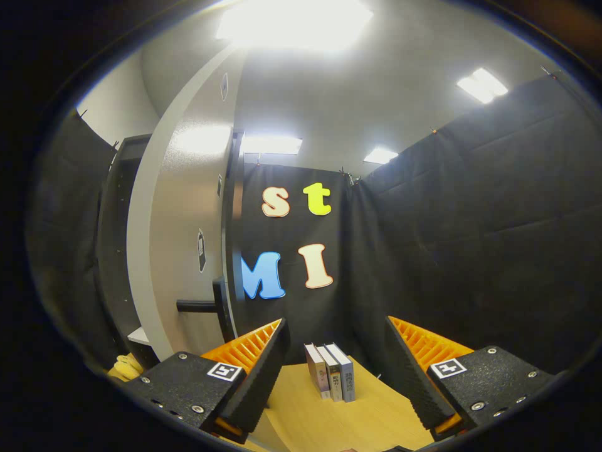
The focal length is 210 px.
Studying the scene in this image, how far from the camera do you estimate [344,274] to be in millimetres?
1220

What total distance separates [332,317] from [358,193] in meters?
0.965

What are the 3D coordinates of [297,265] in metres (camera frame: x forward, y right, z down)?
(1.197, -0.025, 0.271)

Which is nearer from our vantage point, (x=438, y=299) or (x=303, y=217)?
(x=438, y=299)

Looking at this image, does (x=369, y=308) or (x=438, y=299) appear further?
(x=369, y=308)

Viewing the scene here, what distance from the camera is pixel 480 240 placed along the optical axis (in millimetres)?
508

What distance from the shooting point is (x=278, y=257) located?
1.200m

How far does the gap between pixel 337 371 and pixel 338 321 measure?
2.244 feet

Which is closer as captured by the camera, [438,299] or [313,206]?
[438,299]

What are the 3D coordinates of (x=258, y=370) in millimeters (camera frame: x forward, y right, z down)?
(75, -26, 81)

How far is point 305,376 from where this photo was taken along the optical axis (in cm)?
66.5

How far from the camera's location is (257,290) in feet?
3.610

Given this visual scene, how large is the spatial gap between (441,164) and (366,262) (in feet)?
2.448

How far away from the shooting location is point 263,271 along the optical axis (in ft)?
3.771

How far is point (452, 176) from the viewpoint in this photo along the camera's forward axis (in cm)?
63.0

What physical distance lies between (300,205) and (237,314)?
103.1 centimetres

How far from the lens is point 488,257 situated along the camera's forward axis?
468 mm
